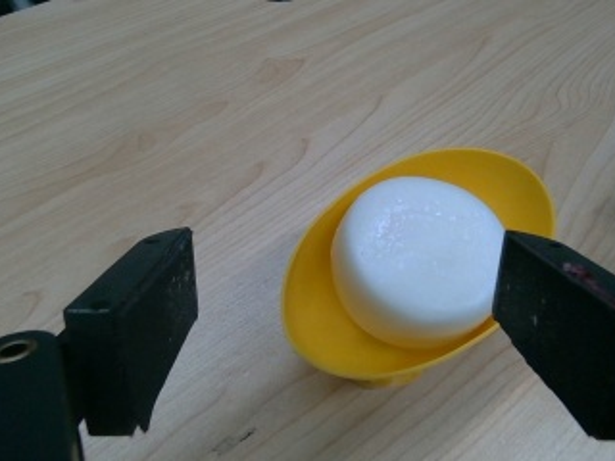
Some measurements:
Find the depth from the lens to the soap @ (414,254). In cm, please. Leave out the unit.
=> 14.7
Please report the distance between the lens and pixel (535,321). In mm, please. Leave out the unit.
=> 83
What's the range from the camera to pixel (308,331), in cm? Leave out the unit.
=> 15.2
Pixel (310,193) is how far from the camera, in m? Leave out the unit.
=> 0.238
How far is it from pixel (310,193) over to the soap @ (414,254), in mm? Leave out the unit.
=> 102
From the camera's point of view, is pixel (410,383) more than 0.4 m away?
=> no
